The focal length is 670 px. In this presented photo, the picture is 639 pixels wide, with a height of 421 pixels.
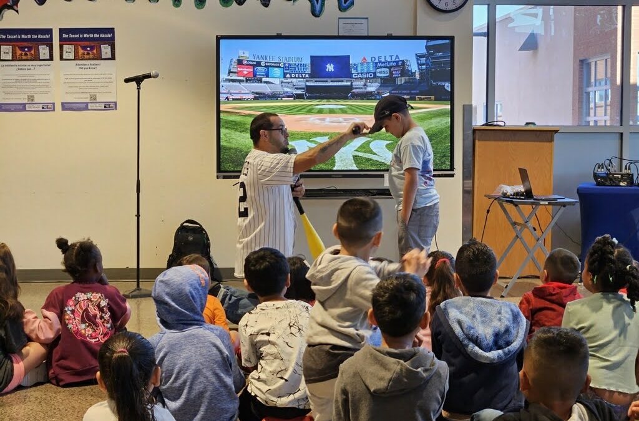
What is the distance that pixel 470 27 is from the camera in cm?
572

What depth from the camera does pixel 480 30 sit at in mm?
6328

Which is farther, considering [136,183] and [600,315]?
[136,183]

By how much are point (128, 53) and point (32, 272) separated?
2.07 metres

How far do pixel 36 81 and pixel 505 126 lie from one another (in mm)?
4019

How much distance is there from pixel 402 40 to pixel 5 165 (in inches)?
139

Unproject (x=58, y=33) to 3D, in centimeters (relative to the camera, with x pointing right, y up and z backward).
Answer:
(-221, 150, -569)

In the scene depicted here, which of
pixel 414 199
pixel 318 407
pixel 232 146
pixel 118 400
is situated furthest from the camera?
pixel 232 146

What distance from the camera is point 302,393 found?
2.30m

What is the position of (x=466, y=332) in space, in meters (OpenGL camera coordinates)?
(0.47, -0.39, -2.15)

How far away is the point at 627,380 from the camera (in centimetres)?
235

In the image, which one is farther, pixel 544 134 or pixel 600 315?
pixel 544 134

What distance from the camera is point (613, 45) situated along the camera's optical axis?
636 cm

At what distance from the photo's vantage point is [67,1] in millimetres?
5664

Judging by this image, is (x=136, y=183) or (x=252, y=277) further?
(x=136, y=183)

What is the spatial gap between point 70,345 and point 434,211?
1976 mm

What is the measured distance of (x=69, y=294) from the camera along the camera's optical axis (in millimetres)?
3232

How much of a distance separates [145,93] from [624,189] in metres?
4.04

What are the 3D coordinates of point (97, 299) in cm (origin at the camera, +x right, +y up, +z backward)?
(-106, -43, -322)

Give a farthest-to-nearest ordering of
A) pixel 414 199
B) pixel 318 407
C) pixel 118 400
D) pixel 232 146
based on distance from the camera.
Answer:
pixel 232 146
pixel 414 199
pixel 318 407
pixel 118 400

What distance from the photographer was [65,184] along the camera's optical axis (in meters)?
5.80

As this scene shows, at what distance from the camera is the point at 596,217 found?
5516mm

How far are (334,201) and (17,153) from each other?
2752mm
